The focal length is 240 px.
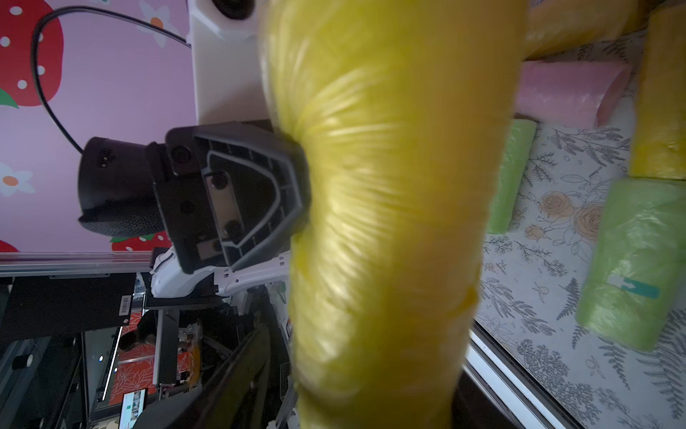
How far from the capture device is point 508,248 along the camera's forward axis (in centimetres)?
32.6

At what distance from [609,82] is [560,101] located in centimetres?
3.6

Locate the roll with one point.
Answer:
(389, 223)

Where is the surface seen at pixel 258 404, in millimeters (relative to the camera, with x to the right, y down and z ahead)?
(-29, 65, 86)

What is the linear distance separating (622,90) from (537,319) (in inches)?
9.77

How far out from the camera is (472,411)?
0.061 metres

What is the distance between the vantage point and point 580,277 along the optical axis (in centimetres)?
26.7

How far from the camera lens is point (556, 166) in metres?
0.292

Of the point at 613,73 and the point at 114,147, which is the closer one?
the point at 114,147

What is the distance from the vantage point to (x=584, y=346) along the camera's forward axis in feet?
0.853

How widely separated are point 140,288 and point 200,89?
0.841 m

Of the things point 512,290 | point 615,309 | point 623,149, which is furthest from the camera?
point 512,290

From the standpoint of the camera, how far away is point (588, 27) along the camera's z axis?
9.91 inches

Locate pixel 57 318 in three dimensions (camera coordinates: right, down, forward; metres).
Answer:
(-0.727, 0.261, 0.620)

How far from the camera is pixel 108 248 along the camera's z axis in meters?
0.575

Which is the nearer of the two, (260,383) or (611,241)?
(260,383)

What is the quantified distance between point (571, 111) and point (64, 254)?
36.80 inches

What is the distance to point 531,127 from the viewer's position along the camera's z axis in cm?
29.2
